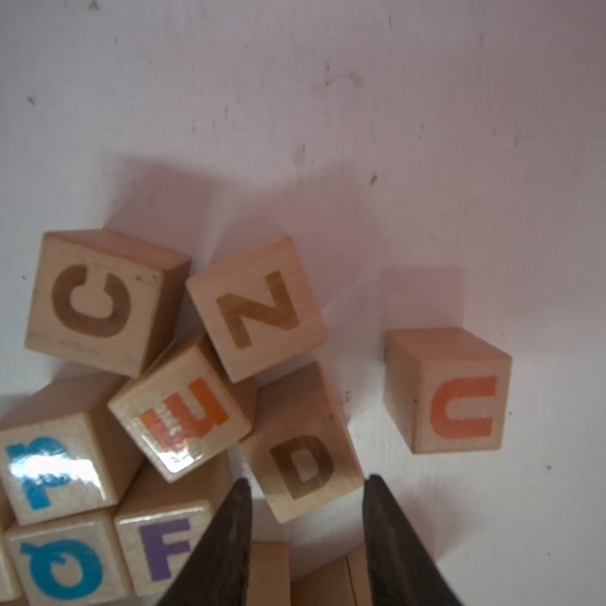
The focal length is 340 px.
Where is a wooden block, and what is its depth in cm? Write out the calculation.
Position in the image: (255, 306)
Opposite edges: (207, 331), (310, 288)
Size in pixels = √((310 − 207)² + (331 − 288)²) = 112 px
True size ≈ 3.0 cm
Depth = focal length × true size / size in pixels = 340 × 3.0 / 112 = 9.1 cm
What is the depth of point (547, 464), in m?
0.146
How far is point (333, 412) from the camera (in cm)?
10.0
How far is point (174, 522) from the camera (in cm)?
10.3
